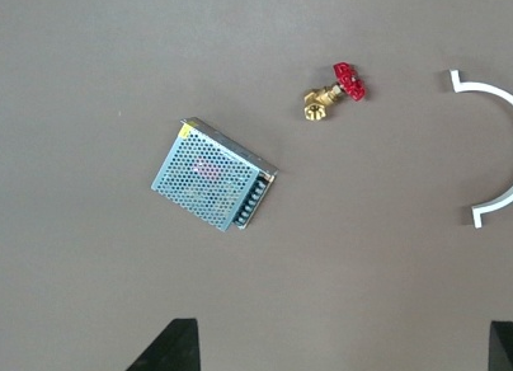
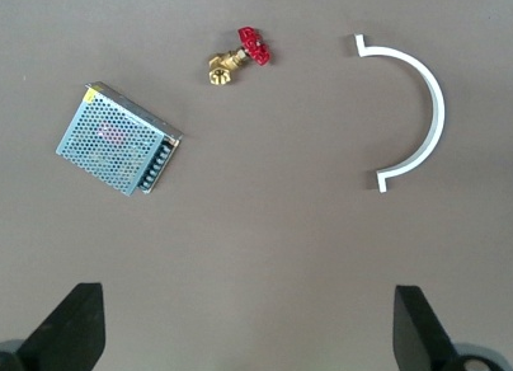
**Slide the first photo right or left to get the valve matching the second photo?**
left

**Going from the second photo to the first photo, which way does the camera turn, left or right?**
left

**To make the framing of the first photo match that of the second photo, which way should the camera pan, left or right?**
right

